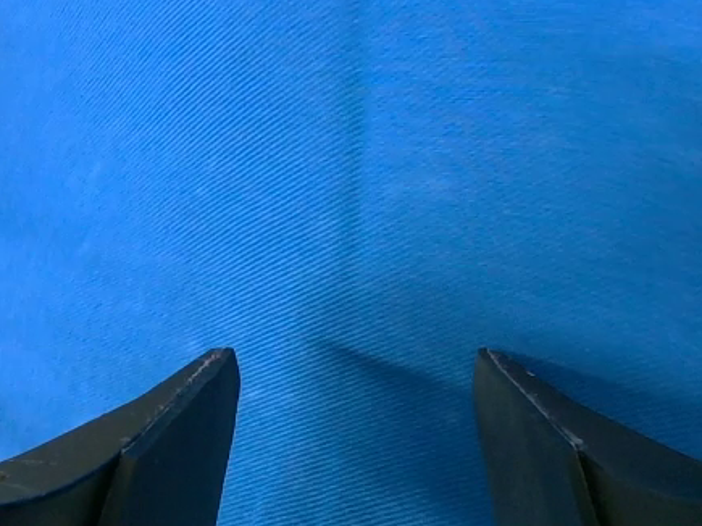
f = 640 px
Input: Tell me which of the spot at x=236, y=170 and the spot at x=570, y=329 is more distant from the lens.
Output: The spot at x=236, y=170
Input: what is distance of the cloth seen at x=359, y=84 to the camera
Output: About 15.5 cm
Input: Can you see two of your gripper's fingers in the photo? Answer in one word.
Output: Yes
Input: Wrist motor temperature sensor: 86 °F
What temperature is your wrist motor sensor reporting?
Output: The wrist motor sensor is reporting 86 °F.
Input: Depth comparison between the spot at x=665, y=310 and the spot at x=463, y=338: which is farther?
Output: The spot at x=463, y=338
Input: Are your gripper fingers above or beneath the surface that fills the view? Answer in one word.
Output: Above
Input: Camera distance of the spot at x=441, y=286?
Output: About 15.1 cm
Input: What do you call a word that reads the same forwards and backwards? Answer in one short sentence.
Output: It is called a palindrome.
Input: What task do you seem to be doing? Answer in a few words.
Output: Possibly handling fabric
